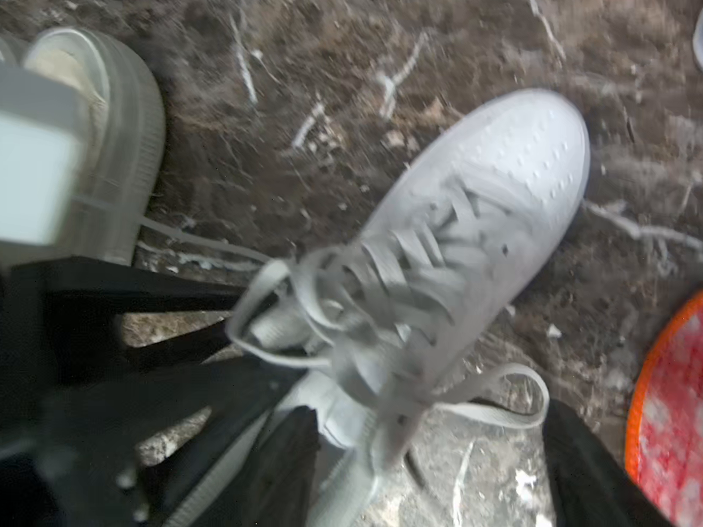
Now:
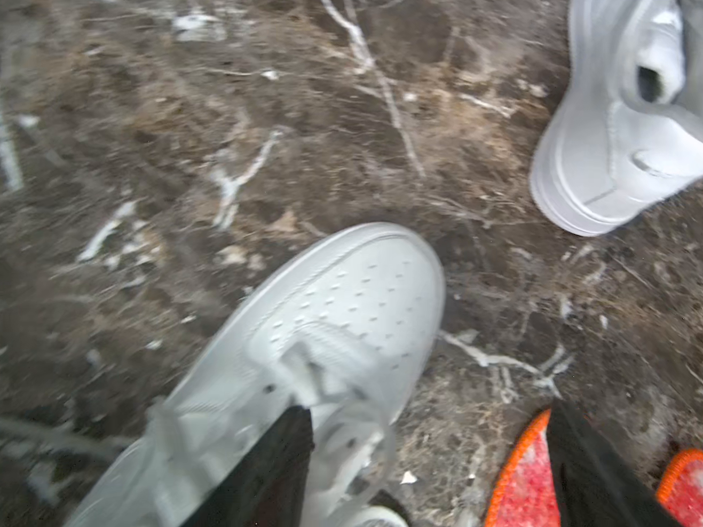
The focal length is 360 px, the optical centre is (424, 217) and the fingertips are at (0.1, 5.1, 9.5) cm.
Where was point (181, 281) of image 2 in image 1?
[358, 160]
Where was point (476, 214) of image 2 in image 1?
[626, 86]
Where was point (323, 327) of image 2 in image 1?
[474, 167]
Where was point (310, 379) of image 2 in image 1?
[466, 201]
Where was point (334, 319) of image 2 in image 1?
[483, 162]
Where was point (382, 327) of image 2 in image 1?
[528, 168]
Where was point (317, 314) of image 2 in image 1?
[468, 154]
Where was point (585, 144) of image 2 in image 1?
out of view
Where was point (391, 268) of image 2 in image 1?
[535, 123]
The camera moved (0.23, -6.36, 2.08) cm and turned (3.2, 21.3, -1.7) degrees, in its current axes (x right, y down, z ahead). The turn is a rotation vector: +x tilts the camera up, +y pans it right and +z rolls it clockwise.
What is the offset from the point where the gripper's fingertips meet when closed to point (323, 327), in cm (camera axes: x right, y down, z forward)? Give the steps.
Same point in image 1: (474, 167)
Lens distortion: small
With the camera's turn undone = (474, 167) rotated by (-3.2, -21.3, 1.7) degrees = (340, 186)
Disparity in y = 186 − 327 = -141 px
Pixels from centre = 186 − 217 = -31 px
Depth = (focal length × move down − pixels from centre × move ahead) ÷ disparity = (360 × (-6.36) − (-31) × 2.08) ÷ (-141) = (-2289.6 − (-64.48)) ÷ (-141) = -2225.12 ÷ (-141) = 15.8 cm
Right of the camera ≈ -4.5 cm
Down from the camera ≈ 4.5 cm
Offset = (right, down, depth) − fingertips = (-4.5, 4.5, 15.8) − (0.1, 5.1, 9.5) = (-4.6, -0.6, 6.3) cm
Between the fingers? no
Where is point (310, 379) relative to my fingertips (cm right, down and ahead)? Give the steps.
Same point in image 1: (466, 201)
Lens distortion: small
With the camera's turn undone = (466, 201) rotated by (-3.2, -21.3, 1.7) degrees = (330, 220)
Disparity in y = 220 − 379 = -159 px
Pixels from centre = 220 − 217 = 3 px
Depth = (focal length × move down − pixels from centre × move ahead) ÷ disparity = (360 × (-6.36) − 3 × 2.08) ÷ (-159) = (-2289.6 − 6.24) ÷ (-159) = -2295.84 ÷ (-159) = 14.4 cm
Right of the camera ≈ -4.6 cm
Down from the camera ≈ 6.1 cm
Offset = (right, down, depth) − fingertips = (-4.6, 6.1, 14.4) − (0.1, 5.1, 9.5) = (-4.7, 1.0, 4.9) cm
Between the fingers? no
